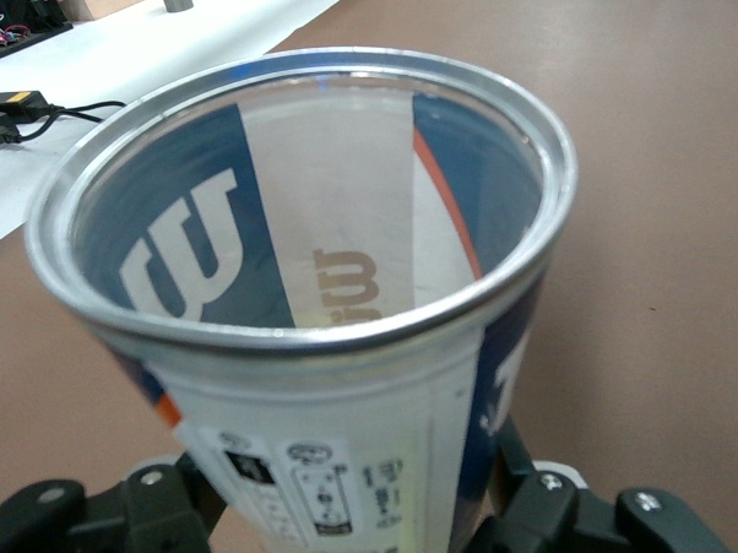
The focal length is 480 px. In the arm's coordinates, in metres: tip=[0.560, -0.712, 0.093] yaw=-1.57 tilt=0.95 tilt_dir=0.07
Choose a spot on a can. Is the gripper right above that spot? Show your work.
Can: pixel (303, 239)
Where the gripper would land: (395, 543)
Gap right in the picture ≈ -0.014 m
Gap up in the picture ≈ 0.042 m
Picture right, in the arm's axes = (cos(yaw), sin(yaw)) = (cos(-1.57), sin(-1.57)) = (0.001, -1.000)
Picture up, in the arm's axes = (-sin(yaw), cos(yaw)) = (1.000, 0.001)
Move = gap right · picture right + gap up · picture up = -0.014 · (0.001, -1.000) + 0.042 · (1.000, 0.001) = (0.042, 0.014) m
New position = tip + move = (0.560, -0.712) + (0.042, 0.014) = (0.602, -0.698) m
Distance to move = √(0.042² + 0.014²) = 0.044 m
Lined up (within 0.02 m)? 0.044 ≥ 0.02, so no
